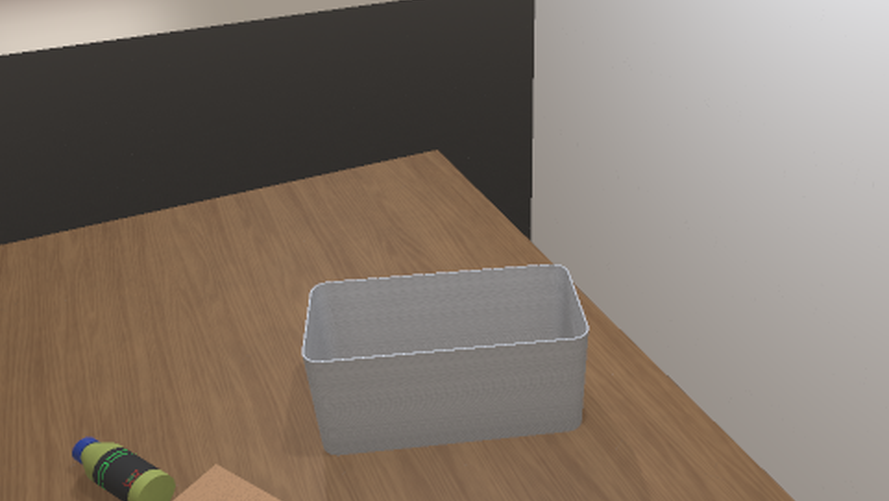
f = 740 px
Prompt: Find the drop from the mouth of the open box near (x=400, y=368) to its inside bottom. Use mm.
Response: 145

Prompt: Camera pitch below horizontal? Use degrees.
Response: 32

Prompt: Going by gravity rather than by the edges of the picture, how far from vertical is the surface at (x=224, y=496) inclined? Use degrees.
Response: 90

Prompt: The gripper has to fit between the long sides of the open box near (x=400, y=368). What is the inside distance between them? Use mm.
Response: 148

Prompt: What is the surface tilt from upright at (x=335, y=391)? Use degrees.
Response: 0

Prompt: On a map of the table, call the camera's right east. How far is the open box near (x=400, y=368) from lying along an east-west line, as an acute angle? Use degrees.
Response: 4

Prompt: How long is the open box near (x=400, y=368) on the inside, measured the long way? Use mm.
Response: 314

